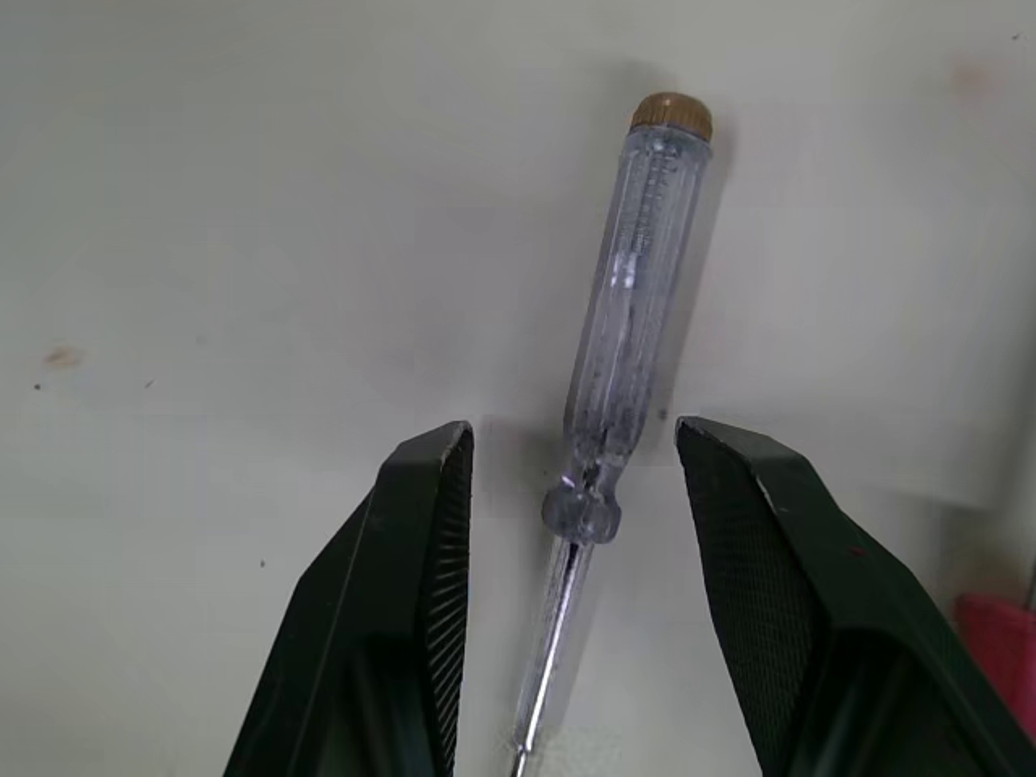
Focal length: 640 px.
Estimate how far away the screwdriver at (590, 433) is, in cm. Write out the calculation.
Actual size ≈ 1.2 cm
Edge pixels: (564, 427), (635, 444)
Size in the image = √((635 - 564)² + (444 - 427)²) = 73 px
Distance = focal length × actual size / size in the image = 640 × 1.2 / 73 = 10.5 cm
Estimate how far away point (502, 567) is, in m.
0.111
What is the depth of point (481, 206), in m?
0.108
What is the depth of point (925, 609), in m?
0.061
